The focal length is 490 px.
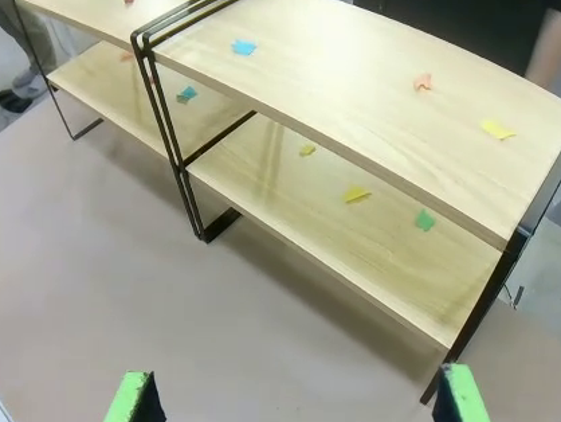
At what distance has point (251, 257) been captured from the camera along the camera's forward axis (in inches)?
28.32

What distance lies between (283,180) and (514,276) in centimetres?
137.2

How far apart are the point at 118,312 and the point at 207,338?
5.69 inches

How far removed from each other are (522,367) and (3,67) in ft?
11.400

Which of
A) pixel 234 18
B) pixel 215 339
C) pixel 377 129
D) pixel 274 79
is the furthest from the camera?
pixel 215 339

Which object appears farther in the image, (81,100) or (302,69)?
(81,100)

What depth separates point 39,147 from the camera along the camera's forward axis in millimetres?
930

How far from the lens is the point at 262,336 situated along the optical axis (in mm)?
636

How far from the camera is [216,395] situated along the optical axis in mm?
586

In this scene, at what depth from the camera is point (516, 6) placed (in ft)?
2.286

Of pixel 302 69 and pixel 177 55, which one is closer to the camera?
pixel 302 69

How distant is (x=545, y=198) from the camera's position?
0.308 metres

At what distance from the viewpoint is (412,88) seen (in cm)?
40.9

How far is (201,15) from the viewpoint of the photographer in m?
0.509

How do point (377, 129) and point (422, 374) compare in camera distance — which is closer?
point (377, 129)

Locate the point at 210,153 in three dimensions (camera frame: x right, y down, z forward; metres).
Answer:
(-0.093, -0.077, 0.636)

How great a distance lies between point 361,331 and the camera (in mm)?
631

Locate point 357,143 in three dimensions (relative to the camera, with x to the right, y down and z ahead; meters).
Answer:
(0.059, -0.052, 0.366)

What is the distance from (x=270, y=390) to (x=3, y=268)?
510mm

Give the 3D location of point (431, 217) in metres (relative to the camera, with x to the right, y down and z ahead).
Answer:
(0.175, 0.005, 0.544)

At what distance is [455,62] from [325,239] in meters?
0.237

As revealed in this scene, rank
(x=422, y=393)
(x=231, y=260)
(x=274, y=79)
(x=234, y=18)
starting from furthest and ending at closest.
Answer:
(x=231, y=260)
(x=422, y=393)
(x=234, y=18)
(x=274, y=79)

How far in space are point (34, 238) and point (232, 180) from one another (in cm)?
41.7
